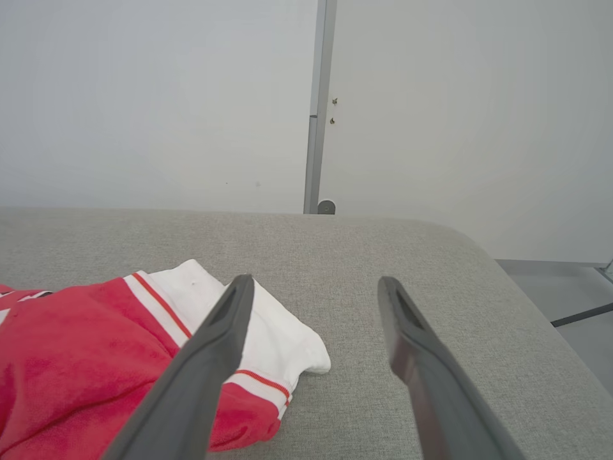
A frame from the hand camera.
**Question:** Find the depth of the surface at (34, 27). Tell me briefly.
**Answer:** Close to 49.0 centimeters.

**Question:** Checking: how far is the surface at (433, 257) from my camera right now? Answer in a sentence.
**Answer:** The camera is 40.4 centimeters from the surface at (433, 257).

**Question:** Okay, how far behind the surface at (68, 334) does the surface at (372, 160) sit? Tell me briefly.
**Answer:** 55.6 centimeters, approximately.

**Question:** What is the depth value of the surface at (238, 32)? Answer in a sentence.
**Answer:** Its depth is about 52.0 centimeters.

